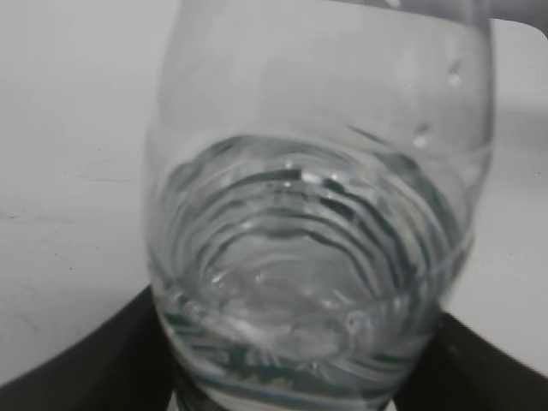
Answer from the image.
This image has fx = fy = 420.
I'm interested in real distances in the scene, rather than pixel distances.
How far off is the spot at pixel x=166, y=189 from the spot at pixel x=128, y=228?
About 3.1 cm.
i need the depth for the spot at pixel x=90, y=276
About 19.5 cm.
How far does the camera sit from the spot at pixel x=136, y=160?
About 26.2 cm.
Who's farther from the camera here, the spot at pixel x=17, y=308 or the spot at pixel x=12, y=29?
The spot at pixel x=12, y=29.
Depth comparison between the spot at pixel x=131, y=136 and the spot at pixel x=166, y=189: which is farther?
The spot at pixel x=131, y=136.
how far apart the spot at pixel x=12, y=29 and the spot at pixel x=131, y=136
About 23.0 cm.
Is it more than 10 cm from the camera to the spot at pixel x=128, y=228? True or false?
True.
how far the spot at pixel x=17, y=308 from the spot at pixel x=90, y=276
About 3.0 cm.
